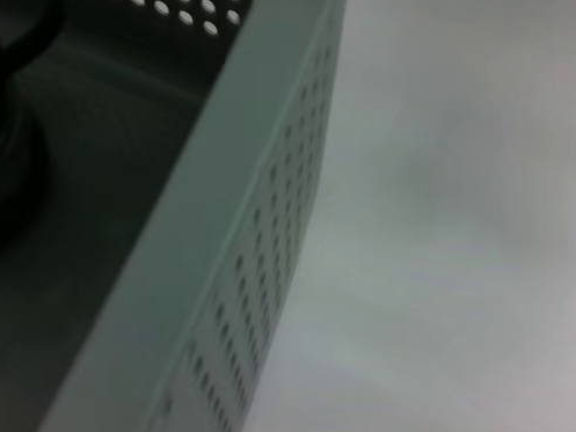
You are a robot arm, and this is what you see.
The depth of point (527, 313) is 9.4 inches.
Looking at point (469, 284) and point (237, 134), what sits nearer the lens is point (237, 134).
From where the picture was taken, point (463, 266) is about 9.7 inches away.
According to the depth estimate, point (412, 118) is 10.9 inches from the camera.
